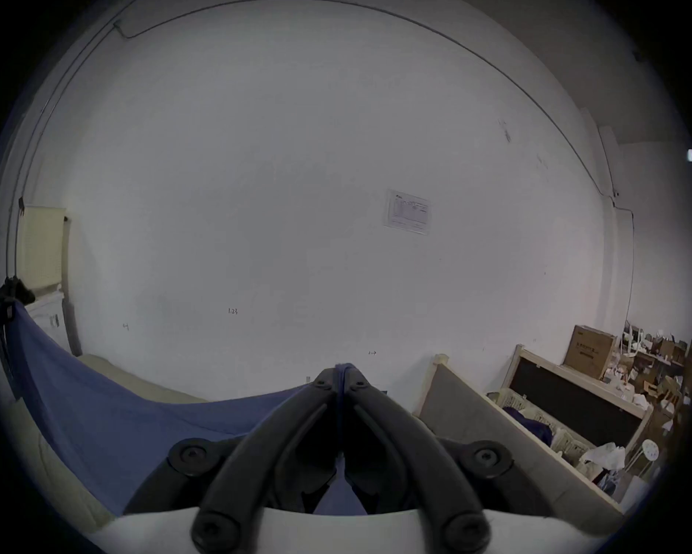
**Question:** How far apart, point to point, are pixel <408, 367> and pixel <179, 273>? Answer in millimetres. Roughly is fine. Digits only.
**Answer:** 1130

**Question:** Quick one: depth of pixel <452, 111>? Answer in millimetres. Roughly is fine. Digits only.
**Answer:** 843

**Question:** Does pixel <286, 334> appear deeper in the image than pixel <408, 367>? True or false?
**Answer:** false

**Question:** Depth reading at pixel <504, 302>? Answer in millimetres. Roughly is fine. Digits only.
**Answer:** 1047

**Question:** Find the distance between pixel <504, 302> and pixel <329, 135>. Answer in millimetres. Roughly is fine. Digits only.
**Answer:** 1318

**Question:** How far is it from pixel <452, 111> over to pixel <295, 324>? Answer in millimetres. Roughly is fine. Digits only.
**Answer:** 1383

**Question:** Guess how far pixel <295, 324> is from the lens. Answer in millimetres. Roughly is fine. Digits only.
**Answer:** 814

